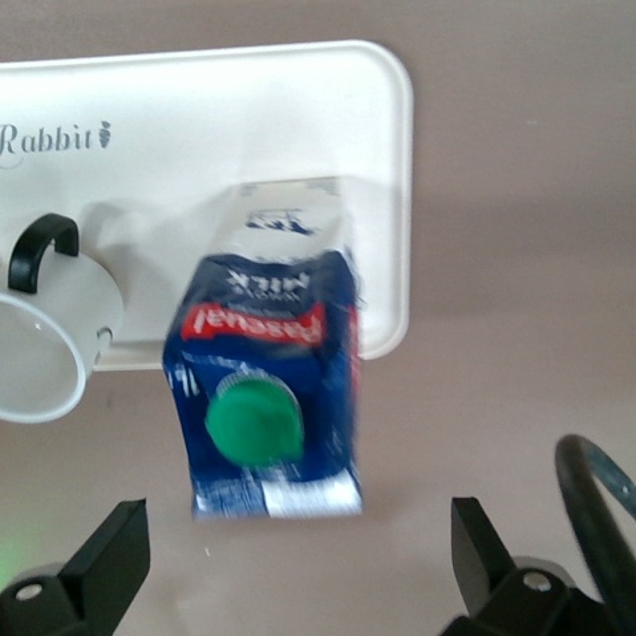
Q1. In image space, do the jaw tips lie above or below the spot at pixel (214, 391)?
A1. below

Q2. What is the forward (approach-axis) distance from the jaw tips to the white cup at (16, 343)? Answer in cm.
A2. about 19 centimetres

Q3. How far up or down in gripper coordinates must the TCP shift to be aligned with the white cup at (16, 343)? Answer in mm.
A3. 21 millimetres up

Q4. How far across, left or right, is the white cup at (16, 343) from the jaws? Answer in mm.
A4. 206 millimetres left

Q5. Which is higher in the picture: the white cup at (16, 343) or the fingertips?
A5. the white cup at (16, 343)

